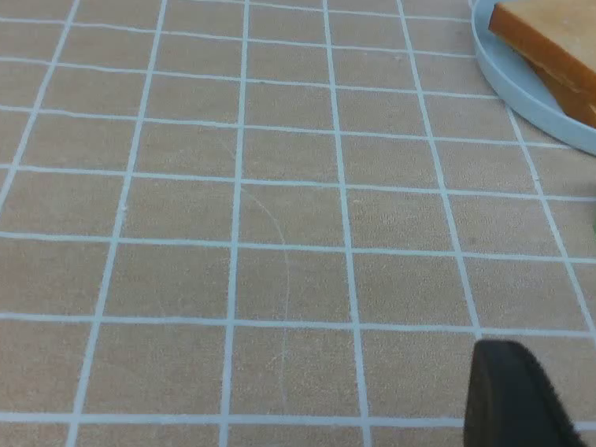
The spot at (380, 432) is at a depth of 25 cm.
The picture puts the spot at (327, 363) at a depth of 26 cm.
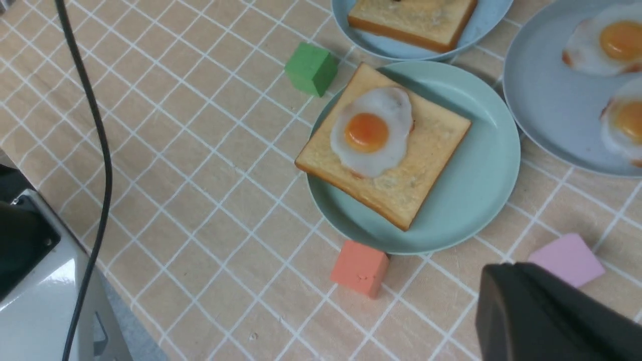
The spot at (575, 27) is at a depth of 42 cm.
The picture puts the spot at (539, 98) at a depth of 41 cm.
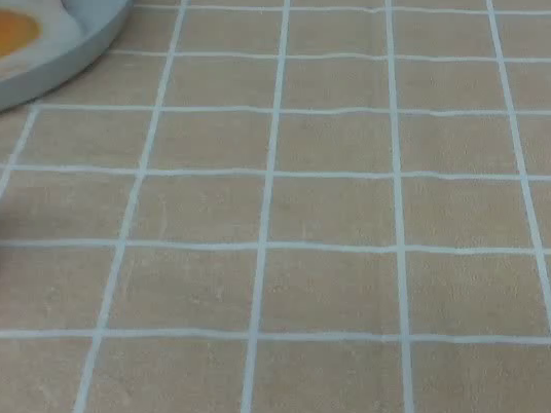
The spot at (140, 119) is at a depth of 38 cm.
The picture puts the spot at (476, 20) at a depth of 43 cm.
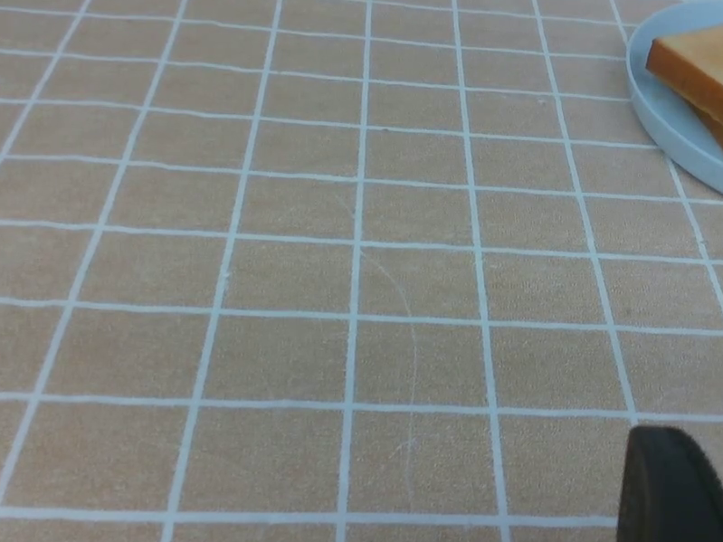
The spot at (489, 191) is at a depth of 35 cm.
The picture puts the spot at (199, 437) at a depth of 26 cm.
